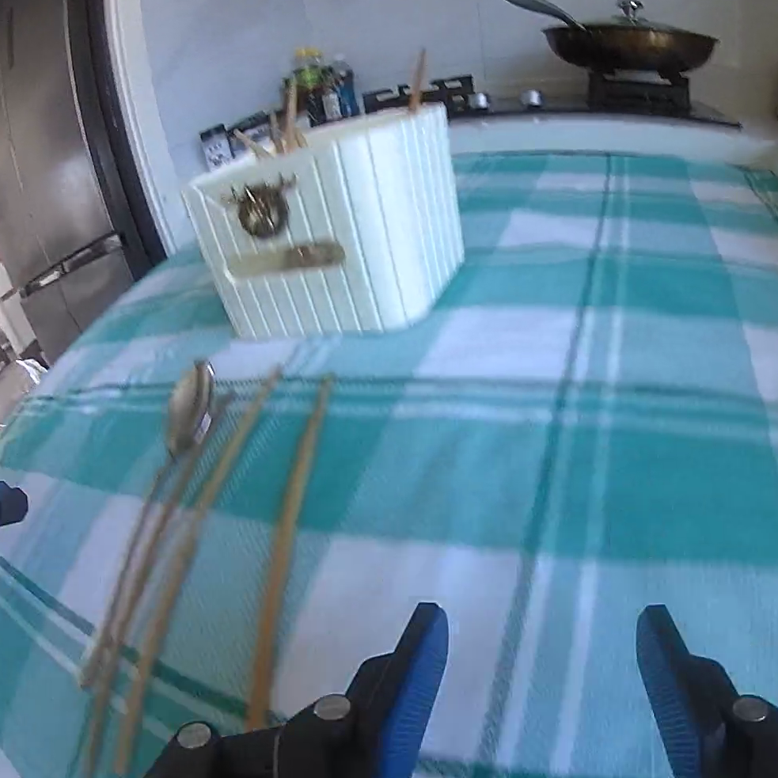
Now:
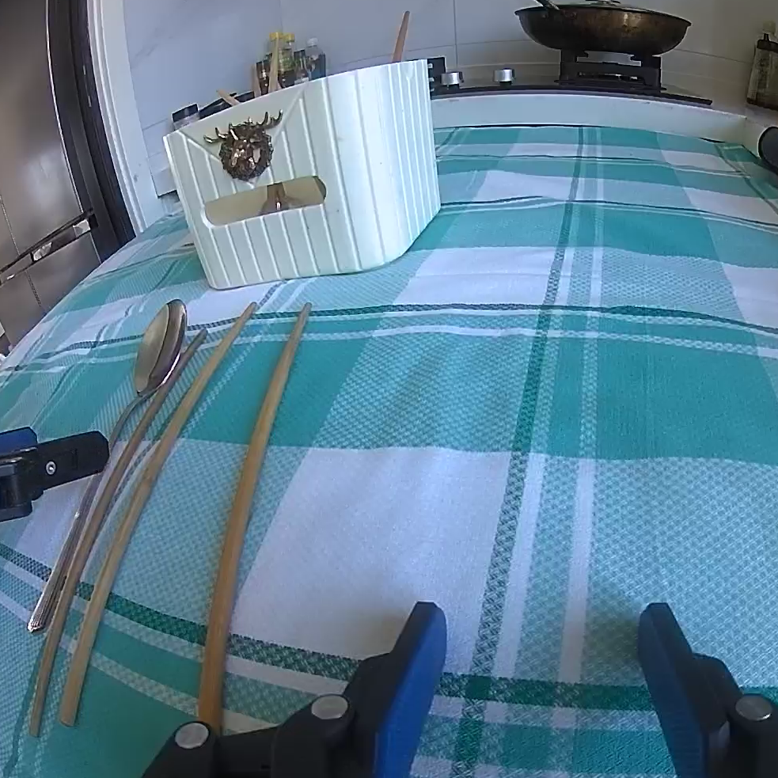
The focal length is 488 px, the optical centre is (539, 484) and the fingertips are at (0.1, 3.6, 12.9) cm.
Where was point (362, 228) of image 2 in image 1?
[383, 293]
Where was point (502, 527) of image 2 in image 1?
[509, 629]
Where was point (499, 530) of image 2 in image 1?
[506, 632]
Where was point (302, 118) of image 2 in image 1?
[317, 183]
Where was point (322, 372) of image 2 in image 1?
[346, 453]
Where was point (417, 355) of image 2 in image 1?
[436, 441]
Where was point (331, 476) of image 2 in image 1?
[355, 568]
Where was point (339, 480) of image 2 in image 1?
[363, 574]
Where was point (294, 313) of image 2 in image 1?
[319, 380]
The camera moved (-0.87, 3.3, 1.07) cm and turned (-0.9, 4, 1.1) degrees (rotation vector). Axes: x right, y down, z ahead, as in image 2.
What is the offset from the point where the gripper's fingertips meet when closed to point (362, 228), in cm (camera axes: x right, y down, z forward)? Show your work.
Same point in image 1: (383, 293)
Lens distortion: too large to triangulate
Estimated depth ≈ 23.8 cm
Right of the camera ≈ -10.1 cm
Down from the camera ≈ -14.7 cm
Offset = (right, down, depth) - fingertips = (-10.1, -14.7, 23.8) - (0.1, 3.6, 12.9) = (-10.2, -18.3, 10.9) cm
Would the fingertips close on that exact spot? no
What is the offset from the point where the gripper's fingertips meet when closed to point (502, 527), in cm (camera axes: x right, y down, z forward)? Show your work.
Same point in image 1: (509, 629)
Lens distortion: small
With the camera's turn undone = (509, 629) rotated by (0.9, -4, -1.1) degrees = (478, 622)
Shift in y = 622 - 527 = 95 px
Pixels from centre = 622 - 484 = 138 px
Depth = (focal length * move down - pixels from centre * move ahead) / shift = (488 * 3.3 - 138 * 1.07) / 95 = (1610.4 - 147.66) / 95 = 1462.74 / 95 = 15.4 cm
Right of the camera = (x - centre x) * depth / focal length = (502 - 539) * 15.4 / 488 = -1.2 cm
Down from the camera = (y - centre y) * depth / focal length = (527 - 484) * 15.4 / 488 = 1.4 cm
Offset = (right, down, depth) - fingertips = (-1.2, 1.4, 15.4) - (0.1, 3.6, 12.9) = (-1.3, -2.2, 2.5) cm
Would the fingertips close on that exact spot? no
